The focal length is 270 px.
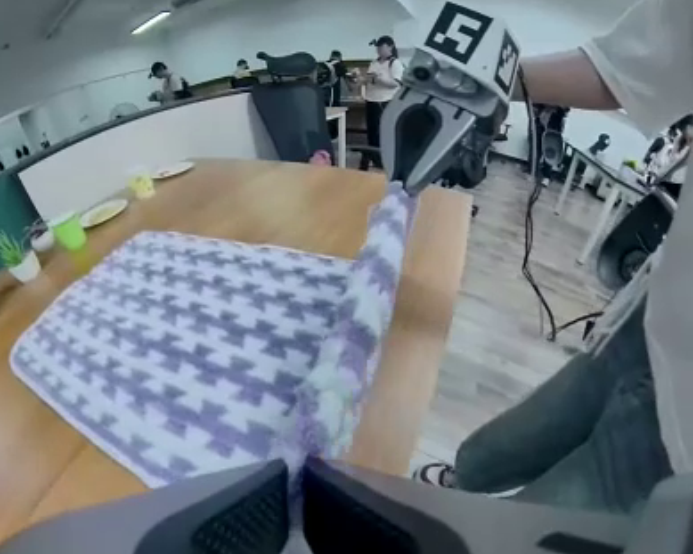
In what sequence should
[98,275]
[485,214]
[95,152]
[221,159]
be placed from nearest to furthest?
[98,275]
[95,152]
[221,159]
[485,214]

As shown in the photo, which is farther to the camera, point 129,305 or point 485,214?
point 485,214

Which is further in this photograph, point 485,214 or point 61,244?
point 485,214

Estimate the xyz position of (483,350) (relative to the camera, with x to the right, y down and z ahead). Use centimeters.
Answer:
(82.9, 40.4, 152.5)

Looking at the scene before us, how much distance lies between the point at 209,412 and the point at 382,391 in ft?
0.538

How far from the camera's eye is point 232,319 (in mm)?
290

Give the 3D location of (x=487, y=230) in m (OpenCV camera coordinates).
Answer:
(1.450, -0.505, 2.753)

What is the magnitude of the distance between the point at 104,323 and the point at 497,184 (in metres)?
4.901

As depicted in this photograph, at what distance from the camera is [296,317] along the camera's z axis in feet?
0.991

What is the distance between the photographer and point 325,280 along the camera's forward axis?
362 millimetres

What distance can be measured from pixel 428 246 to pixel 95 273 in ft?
1.898

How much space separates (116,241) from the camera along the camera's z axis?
43.5 cm

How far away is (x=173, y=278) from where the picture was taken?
34.2cm

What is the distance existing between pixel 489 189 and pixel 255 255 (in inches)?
165.94

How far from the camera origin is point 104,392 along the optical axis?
0.190m

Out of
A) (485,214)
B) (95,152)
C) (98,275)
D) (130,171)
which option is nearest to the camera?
(98,275)

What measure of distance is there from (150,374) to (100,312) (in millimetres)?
159

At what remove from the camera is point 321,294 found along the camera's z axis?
0.338 meters

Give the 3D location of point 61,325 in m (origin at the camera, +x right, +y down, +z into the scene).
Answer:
(-0.400, 0.049, 0.248)

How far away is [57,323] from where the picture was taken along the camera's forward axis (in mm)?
250

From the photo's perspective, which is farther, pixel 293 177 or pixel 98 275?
pixel 293 177

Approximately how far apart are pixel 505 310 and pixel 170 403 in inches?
81.58

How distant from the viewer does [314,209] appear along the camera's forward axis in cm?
55.8
